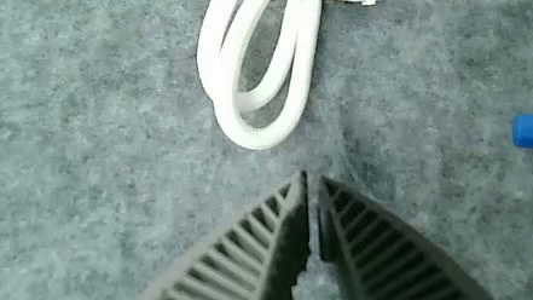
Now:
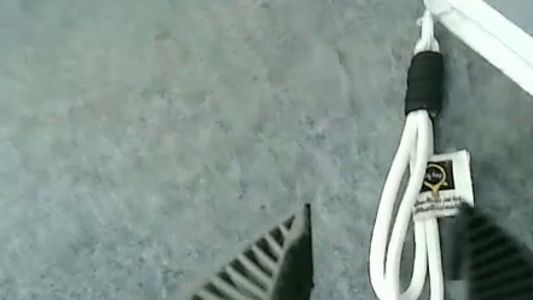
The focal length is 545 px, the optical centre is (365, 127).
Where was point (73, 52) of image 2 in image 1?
out of view
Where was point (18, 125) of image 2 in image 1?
out of view
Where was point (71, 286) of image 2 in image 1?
out of view
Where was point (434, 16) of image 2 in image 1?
out of view
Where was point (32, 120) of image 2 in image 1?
out of view
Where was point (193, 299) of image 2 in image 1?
on the gripper
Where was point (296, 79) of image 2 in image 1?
out of view
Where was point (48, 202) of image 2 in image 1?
out of view
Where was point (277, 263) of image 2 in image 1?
on the gripper
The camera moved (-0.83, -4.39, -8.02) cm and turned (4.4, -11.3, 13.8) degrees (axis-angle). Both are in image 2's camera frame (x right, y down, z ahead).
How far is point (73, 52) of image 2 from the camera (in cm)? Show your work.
Same point in image 1: out of view, so can't triangulate
Estimated depth ≈ 30.7 cm
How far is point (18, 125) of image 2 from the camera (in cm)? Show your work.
Same point in image 1: out of view, so can't triangulate
Estimated depth ≈ 30.2 cm
